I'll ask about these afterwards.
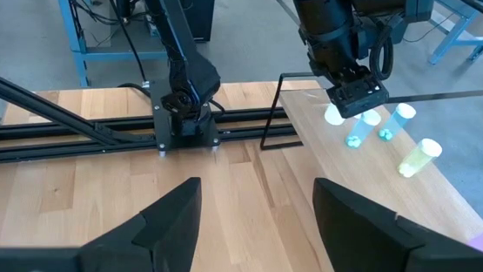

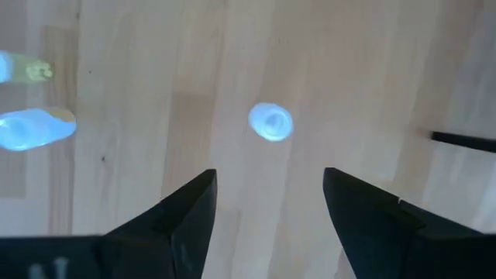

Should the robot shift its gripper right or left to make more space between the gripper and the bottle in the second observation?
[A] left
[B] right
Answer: B
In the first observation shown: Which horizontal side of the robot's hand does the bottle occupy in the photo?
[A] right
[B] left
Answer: A
